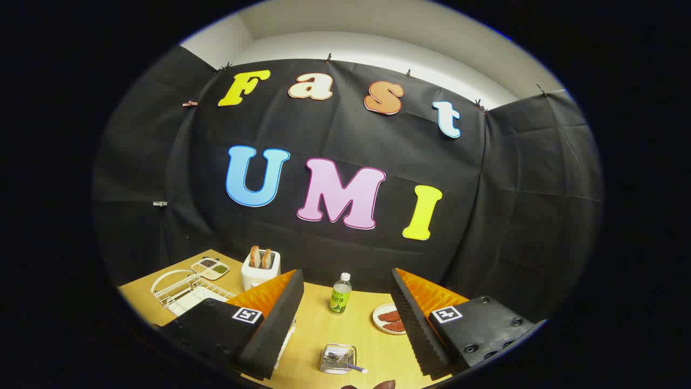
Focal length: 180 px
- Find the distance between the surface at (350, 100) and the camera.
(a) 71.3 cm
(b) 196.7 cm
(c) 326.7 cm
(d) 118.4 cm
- a
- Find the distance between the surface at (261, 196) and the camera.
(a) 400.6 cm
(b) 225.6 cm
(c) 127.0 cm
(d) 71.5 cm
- d
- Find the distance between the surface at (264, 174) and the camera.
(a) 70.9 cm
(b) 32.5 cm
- a
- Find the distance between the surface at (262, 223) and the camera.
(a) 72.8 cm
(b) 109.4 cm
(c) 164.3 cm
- a
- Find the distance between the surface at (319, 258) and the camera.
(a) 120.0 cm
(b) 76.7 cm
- b
